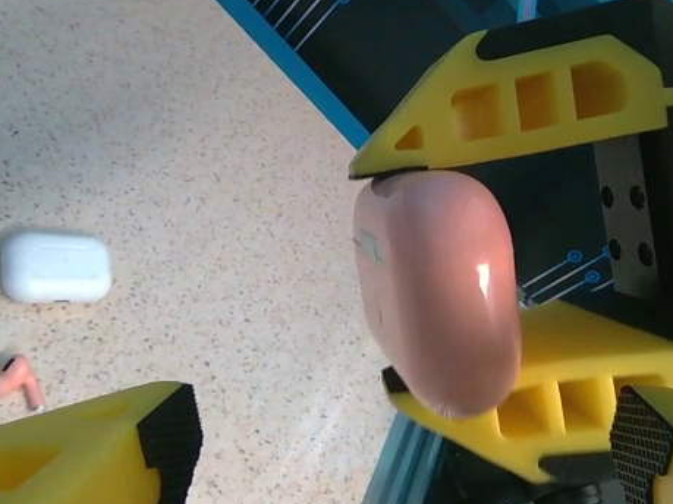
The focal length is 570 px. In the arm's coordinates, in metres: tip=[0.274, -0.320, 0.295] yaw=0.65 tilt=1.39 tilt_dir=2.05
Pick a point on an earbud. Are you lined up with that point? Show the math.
Earbud: pixel (13, 377)
Where the gripper would land, going straight down: (405, 413)
Gap right in the picture ≈ -0.033 m
Gap up in the picture ≈ 0.110 m
Picture right, in the arm's axes = (cos(yaw), sin(yaw)) = (cos(0.65), sin(0.65)) = (0.796, 0.605)
Picture up, in the arm's axes = (-sin(yaw), cos(yaw)) = (-0.605, 0.796)
Move = gap right × picture right + gap up × picture up = -0.033 × (0.796, 0.605) + 0.110 × (-0.605, 0.796) = (-0.093, 0.068) m
New position = tip + move = (0.274, -0.320) + (-0.093, 0.068) = (0.181, -0.252) m
Distance to move = √((-0.093)² + 0.068²) = 0.115 m
Lined up (within 0.02 m)? 0.115 ≥ 0.02, so no
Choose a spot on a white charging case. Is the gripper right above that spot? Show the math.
White charging case: pixel (47, 267)
Where the gripper would land, going straight down: (405, 413)
Gap right in the picture ≈ -0.048 m
Gap up in the picture ≈ 0.172 m
Picture right, in the arm's axes = (cos(yaw), sin(yaw)) = (cos(0.65), sin(0.65)) = (0.796, 0.605)
Picture up, in the arm's axes = (-sin(yaw), cos(yaw)) = (-0.605, 0.796)
Move = gap right × picture right + gap up × picture up = -0.048 × (0.796, 0.605) + 0.172 × (-0.605, 0.796) = (-0.142, 0.108) m
New position = tip + move = (0.274, -0.320) + (-0.142, 0.108) = (0.132, -0.212) m
Distance to move = √((-0.142)² + 0.108²) = 0.178 m
Lined up (within 0.02 m)? 0.178 ≥ 0.02, so no
